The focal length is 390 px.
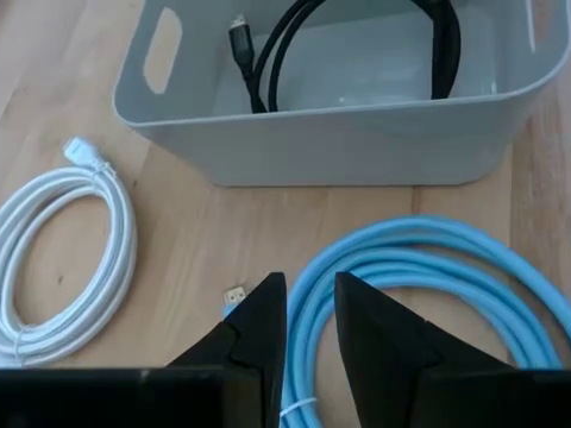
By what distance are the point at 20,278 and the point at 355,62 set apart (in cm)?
28.4

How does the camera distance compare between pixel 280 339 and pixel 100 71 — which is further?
pixel 100 71

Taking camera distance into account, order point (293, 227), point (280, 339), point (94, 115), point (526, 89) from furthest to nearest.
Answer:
point (94, 115) > point (293, 227) > point (526, 89) > point (280, 339)

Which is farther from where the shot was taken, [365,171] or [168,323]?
[168,323]

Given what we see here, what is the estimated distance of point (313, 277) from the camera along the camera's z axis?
0.20m

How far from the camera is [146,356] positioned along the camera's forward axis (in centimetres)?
22.4

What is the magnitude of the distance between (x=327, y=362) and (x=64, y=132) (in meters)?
0.28

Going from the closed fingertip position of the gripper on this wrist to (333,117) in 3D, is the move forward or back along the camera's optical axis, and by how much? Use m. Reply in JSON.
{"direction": "forward", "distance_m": 0.043}

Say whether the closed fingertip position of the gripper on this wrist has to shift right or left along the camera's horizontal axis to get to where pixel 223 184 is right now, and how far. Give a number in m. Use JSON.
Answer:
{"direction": "left", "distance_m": 0.046}

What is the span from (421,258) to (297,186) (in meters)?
0.08

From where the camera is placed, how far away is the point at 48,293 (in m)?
0.26

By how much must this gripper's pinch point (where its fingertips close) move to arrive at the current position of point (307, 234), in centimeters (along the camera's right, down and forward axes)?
(0.6, -0.8, 11.4)

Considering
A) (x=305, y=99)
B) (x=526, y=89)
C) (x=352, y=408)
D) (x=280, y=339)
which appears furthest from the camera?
(x=305, y=99)

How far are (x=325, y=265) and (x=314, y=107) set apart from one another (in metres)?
0.11

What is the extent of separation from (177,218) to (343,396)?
0.15m

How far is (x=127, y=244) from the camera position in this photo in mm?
240

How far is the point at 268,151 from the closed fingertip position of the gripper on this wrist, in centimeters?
9.6

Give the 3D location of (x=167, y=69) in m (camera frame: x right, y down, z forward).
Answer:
(-0.097, -0.119, 0.313)

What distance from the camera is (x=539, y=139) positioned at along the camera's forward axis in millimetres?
204

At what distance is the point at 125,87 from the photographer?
20.2 cm

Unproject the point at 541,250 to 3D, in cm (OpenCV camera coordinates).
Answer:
(12.1, 1.7, 18.6)

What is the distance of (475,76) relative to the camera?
0.23m

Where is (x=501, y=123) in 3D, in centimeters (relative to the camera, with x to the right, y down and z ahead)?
(8.1, -3.4, 14.8)

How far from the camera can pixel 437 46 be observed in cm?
20.1

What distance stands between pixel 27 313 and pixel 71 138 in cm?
14.4

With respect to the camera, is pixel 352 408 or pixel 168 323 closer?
pixel 352 408

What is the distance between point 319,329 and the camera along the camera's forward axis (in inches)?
7.78
